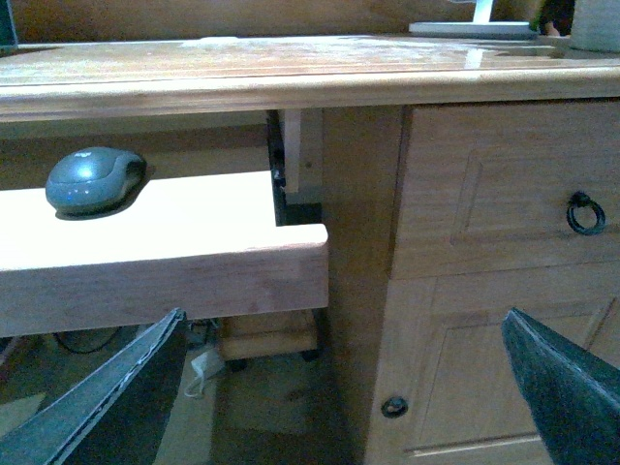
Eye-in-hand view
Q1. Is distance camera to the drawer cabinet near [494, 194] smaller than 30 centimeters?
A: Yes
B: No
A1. B

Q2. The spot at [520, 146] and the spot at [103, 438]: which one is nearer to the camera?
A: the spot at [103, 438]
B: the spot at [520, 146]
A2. A

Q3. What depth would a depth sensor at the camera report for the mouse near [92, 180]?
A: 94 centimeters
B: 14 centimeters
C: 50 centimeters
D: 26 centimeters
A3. D

